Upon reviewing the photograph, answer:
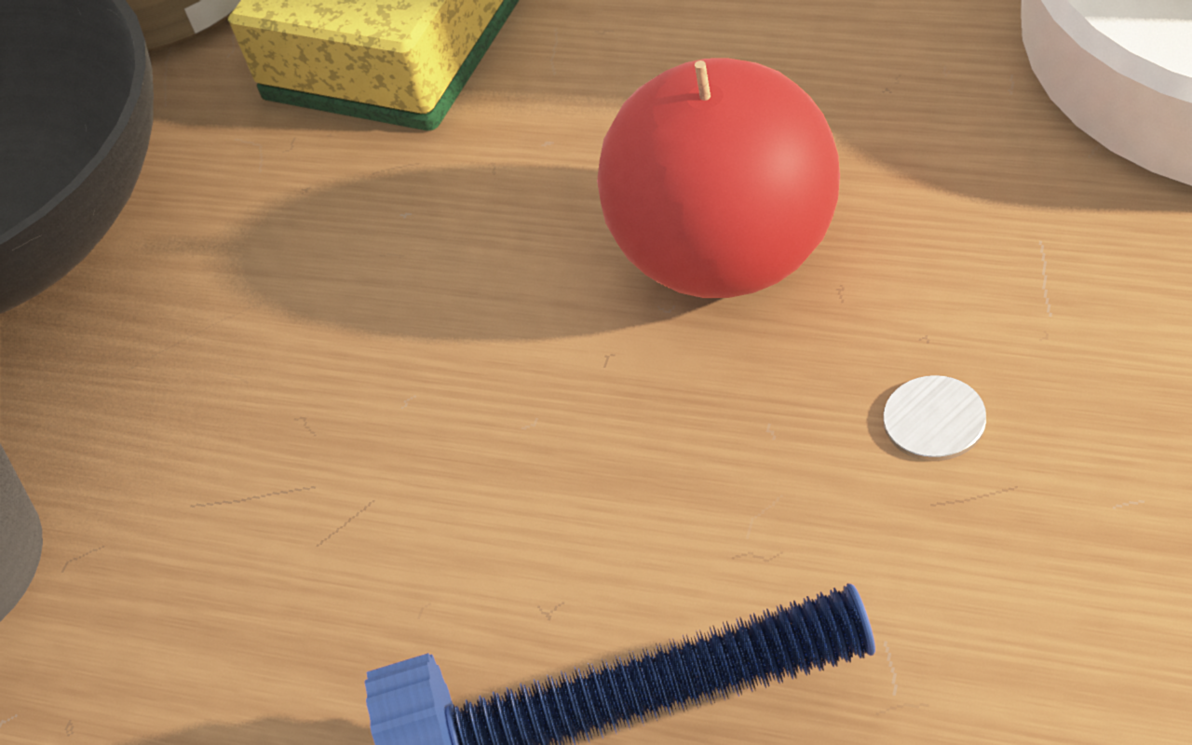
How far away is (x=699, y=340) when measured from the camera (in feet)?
1.437

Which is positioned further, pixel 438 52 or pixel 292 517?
pixel 438 52

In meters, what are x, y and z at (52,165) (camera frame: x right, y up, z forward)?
(-0.160, 0.061, 0.515)

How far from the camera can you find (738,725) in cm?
37.1

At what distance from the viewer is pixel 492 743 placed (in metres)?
0.353

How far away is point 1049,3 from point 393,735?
0.250m

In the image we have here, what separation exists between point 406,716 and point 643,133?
151 millimetres

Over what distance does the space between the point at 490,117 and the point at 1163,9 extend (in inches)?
7.29

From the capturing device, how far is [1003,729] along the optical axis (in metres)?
0.360

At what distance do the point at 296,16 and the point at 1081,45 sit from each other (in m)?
0.214

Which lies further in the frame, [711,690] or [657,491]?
[657,491]

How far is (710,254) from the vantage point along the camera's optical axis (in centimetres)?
41.2

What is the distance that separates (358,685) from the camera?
39.2cm

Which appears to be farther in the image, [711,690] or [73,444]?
[73,444]

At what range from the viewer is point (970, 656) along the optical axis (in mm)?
372

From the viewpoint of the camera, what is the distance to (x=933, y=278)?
0.438m

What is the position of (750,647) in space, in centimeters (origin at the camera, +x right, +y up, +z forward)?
(3.1, -5.6, 35.4)
